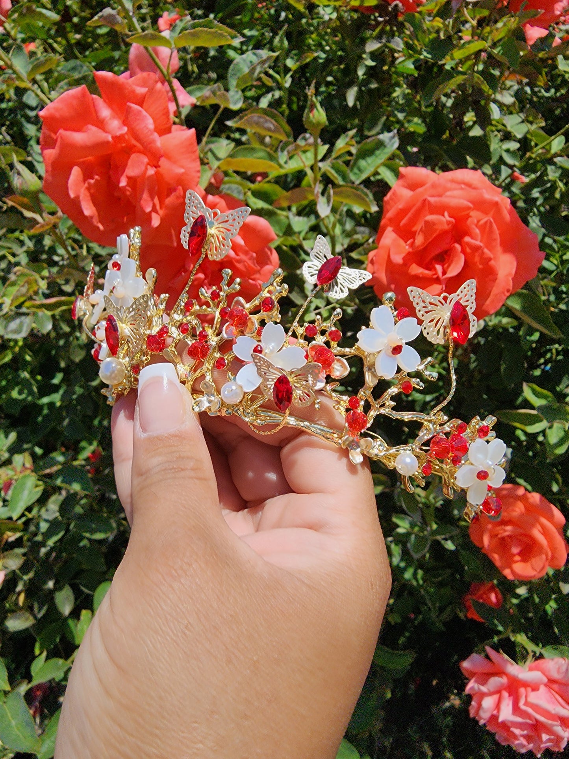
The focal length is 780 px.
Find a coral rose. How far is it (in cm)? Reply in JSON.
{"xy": [118, 159], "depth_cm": 37.5}
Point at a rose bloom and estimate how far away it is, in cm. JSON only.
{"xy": [452, 238], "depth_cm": 38.3}
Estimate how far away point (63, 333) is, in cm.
50.7
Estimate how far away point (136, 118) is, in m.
0.365
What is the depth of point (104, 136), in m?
0.365
